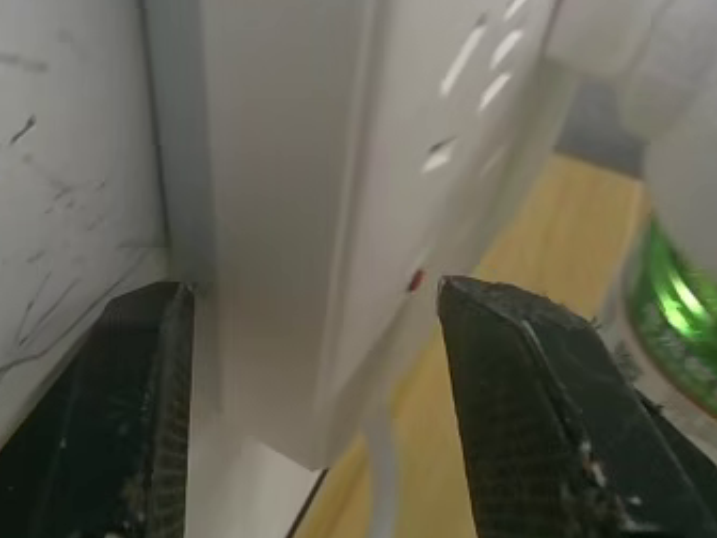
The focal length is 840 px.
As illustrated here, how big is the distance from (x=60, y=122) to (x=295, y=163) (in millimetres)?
22

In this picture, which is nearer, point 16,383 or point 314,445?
point 16,383

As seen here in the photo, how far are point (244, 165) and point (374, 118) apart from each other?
15 millimetres

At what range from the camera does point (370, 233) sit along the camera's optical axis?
0.09 meters

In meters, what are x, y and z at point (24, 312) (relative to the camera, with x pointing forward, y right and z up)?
(0.079, -0.033, -0.004)

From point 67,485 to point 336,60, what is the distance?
39mm

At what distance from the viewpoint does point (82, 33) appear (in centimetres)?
7.1

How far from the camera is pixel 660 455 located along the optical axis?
0.227 feet

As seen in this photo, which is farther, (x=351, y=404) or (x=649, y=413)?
(x=351, y=404)

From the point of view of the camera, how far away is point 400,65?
7.1 cm

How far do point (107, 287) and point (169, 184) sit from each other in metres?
0.01

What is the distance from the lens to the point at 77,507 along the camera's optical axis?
61 mm

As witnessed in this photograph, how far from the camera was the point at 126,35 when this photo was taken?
0.07m

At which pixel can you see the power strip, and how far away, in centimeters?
(306, 56), 6.8 centimeters

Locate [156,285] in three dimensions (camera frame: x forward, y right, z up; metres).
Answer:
(0.090, -0.022, -0.002)

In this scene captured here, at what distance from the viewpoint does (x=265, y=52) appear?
7.0cm

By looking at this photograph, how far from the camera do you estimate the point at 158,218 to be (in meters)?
0.09
